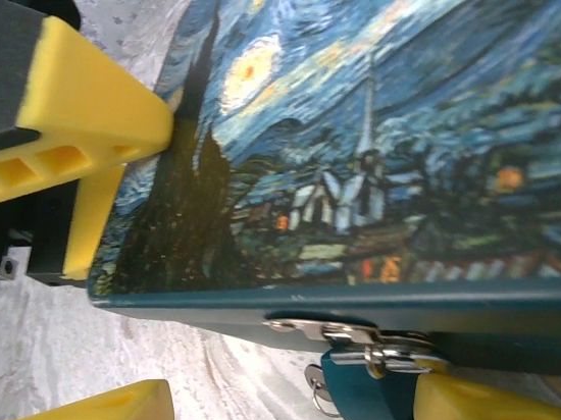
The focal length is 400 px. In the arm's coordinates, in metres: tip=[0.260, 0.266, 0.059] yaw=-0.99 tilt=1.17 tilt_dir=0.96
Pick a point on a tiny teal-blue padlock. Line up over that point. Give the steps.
Tiny teal-blue padlock: pixel (369, 396)
Spot straight below the gripper: (334, 405)
Offset right in the image ≈ 0.011 m
Offset up in the image ≈ 0.001 m
Image right, in the arm's axes = (cos(yaw), sin(yaw)) = (cos(-0.99), sin(-0.99)) = (0.549, -0.836)
Image up, in the arm's axes = (-sin(yaw), cos(yaw)) = (0.836, 0.549)
Move = offset right · image right + offset up · image up = 0.011 · (0.549, -0.836) + 0.001 · (0.836, 0.549) = (0.007, -0.009) m
New position = tip + move = (0.260, 0.266) + (0.007, -0.009) = (0.267, 0.257) m
Distance to move = √(0.007² + (-0.009)²) = 0.011 m
Already lined up (within 0.02 m)? 0.011 < 0.02, so yes
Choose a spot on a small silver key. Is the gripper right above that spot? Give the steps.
Small silver key: pixel (315, 381)
Spot straight below the gripper: (334, 405)
Offset right in the image ≈ -0.022 m
Offset up in the image ≈ 0.014 m
Image right, in the arm's axes = (cos(yaw), sin(yaw)) = (cos(-0.99), sin(-0.99)) = (0.549, -0.836)
Image up, in the arm's axes = (-sin(yaw), cos(yaw)) = (0.836, 0.549)
Move = offset right · image right + offset up · image up = -0.022 · (0.549, -0.836) + 0.014 · (0.836, 0.549) = (0.000, 0.026) m
New position = tip + move = (0.260, 0.266) + (0.000, 0.026) = (0.260, 0.292) m
Distance to move = √(0.000² + 0.026²) = 0.026 m
Lined up (within 0.02 m)? 0.026 ≥ 0.02, so no
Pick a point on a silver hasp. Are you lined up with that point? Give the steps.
Silver hasp: pixel (341, 330)
Spot straight below the gripper: (334, 405)
Offset right in the image ≈ 0.023 m
Offset up in the image ≈ 0.006 m
Image right, in the arm's axes = (cos(yaw), sin(yaw)) = (cos(-0.99), sin(-0.99)) = (0.549, -0.836)
Image up, in the arm's axes = (-sin(yaw), cos(yaw)) = (0.836, 0.549)
Move = offset right · image right + offset up · image up = 0.023 · (0.549, -0.836) + 0.006 · (0.836, 0.549) = (0.018, -0.016) m
New position = tip + move = (0.260, 0.266) + (0.018, -0.016) = (0.278, 0.250) m
Distance to move = √(0.018² + (-0.016)²) = 0.024 m
Lined up (within 0.02 m)? 0.024 ≥ 0.02, so no
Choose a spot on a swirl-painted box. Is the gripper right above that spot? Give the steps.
Swirl-painted box: pixel (390, 153)
Spot straight below the gripper: (334, 405)
Offset right in the image ≈ 0.047 m
Offset up in the image ≈ 0.023 m
Image right, in the arm's axes = (cos(yaw), sin(yaw)) = (cos(-0.99), sin(-0.99)) = (0.549, -0.836)
Image up, in the arm's axes = (-sin(yaw), cos(yaw)) = (0.836, 0.549)
Move = offset right · image right + offset up · image up = 0.047 · (0.549, -0.836) + 0.023 · (0.836, 0.549) = (0.045, -0.027) m
New position = tip + move = (0.260, 0.266) + (0.045, -0.027) = (0.305, 0.239) m
Distance to move = √(0.045² + (-0.027)²) = 0.052 m
Lined up (within 0.02 m)? 0.052 ≥ 0.02, so no
